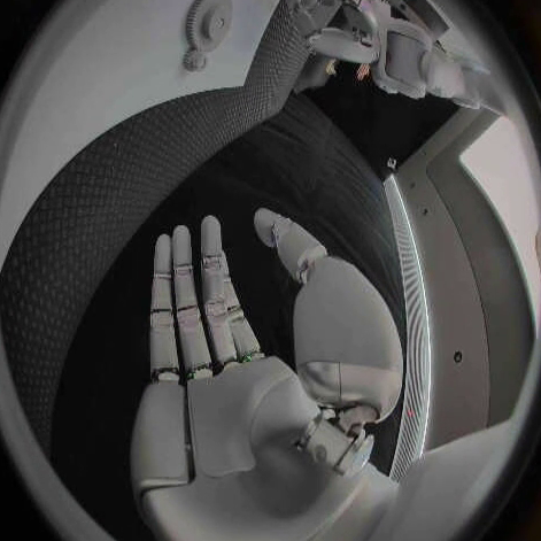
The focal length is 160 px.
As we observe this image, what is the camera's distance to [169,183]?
204mm

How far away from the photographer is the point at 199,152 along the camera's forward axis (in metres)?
0.235

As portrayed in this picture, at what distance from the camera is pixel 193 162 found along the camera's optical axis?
0.237 m

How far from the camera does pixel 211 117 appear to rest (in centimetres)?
20.3

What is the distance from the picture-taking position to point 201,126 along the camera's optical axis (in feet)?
0.638

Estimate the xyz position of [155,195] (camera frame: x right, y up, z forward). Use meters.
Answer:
(-0.175, 0.092, 0.185)

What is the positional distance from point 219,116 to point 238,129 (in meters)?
0.118

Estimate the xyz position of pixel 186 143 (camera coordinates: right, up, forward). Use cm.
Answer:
(-13.0, 16.0, 18.7)

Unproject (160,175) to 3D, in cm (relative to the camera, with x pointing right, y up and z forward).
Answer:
(-15.9, 11.1, 17.2)

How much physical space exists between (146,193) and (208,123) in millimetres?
142

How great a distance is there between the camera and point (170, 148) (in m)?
0.161

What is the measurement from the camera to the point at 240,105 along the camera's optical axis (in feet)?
0.839

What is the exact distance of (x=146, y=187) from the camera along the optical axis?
0.157 metres

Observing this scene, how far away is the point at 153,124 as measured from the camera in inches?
4.29
